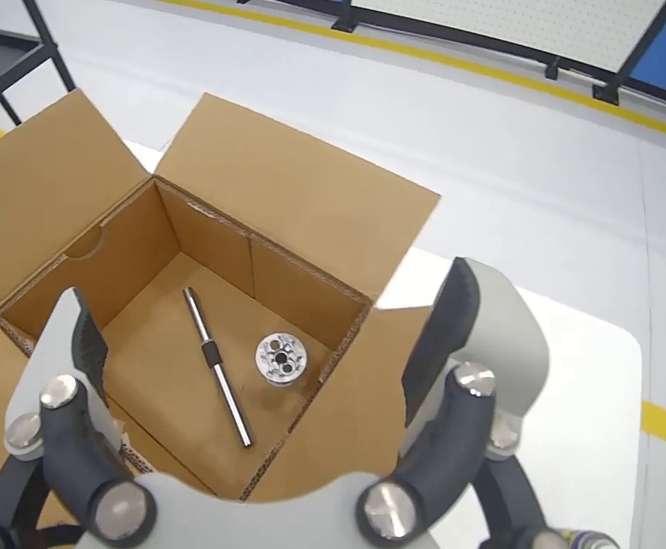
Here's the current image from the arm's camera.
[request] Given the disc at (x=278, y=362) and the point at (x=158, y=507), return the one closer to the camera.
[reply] the point at (x=158, y=507)
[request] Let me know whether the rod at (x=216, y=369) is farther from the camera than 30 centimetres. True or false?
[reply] true
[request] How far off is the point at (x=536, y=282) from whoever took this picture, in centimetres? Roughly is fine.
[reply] About 137 centimetres.
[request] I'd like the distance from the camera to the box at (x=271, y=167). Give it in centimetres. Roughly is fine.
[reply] 38 centimetres, roughly.
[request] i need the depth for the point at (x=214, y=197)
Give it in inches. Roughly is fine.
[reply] Estimated at 15 inches.
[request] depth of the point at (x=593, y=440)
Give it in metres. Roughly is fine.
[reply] Approximately 0.48 metres.
